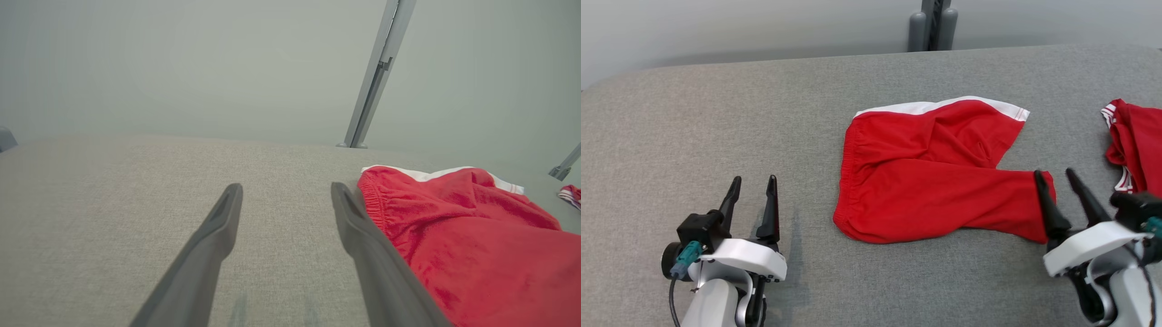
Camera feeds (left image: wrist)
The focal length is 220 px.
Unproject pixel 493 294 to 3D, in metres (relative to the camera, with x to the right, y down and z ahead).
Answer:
(0.148, 0.097, 0.155)

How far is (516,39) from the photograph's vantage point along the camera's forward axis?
590mm

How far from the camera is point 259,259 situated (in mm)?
183

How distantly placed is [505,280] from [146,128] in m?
0.736

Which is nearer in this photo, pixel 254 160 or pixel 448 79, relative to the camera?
pixel 254 160

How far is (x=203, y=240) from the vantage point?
7.3 centimetres

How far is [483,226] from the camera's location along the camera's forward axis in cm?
19.9

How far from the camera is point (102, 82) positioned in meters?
0.531

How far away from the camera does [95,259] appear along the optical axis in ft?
0.541

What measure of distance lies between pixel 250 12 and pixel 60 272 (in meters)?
0.547

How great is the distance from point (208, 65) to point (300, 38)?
0.234 m

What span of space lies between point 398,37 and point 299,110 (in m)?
0.320

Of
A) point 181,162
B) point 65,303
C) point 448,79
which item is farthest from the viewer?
point 448,79

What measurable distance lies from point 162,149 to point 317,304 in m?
0.278

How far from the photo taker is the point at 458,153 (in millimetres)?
782

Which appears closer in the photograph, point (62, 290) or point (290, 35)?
point (62, 290)

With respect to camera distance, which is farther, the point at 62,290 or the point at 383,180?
the point at 383,180

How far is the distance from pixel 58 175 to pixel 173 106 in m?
0.387

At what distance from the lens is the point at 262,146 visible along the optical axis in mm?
367

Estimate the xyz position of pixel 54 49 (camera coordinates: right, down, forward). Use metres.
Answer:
(-0.529, -0.252, 0.473)

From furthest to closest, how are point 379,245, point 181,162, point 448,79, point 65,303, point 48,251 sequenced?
point 448,79
point 181,162
point 48,251
point 65,303
point 379,245

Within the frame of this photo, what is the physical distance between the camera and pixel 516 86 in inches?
26.21

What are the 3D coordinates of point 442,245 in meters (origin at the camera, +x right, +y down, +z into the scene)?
(0.133, 0.074, 0.193)
